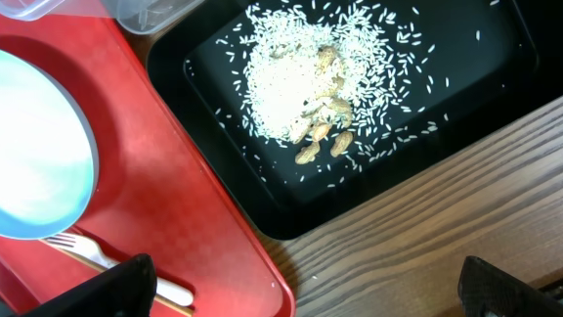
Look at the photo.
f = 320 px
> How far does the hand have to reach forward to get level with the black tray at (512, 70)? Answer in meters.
0.182 meters along the approach axis.
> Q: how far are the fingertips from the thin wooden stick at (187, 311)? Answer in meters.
Around 0.309 meters to the thin wooden stick at (187, 311).
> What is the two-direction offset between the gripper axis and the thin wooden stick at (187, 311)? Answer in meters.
To line the gripper up with the thin wooden stick at (187, 311) in its own frame, it should move 0.130 meters left and 0.225 meters down.
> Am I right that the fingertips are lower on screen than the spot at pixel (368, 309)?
No.
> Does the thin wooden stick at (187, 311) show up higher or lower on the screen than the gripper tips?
In the picture, the thin wooden stick at (187, 311) appears lower than the gripper tips.
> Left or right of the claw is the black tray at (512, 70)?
Looks like right.
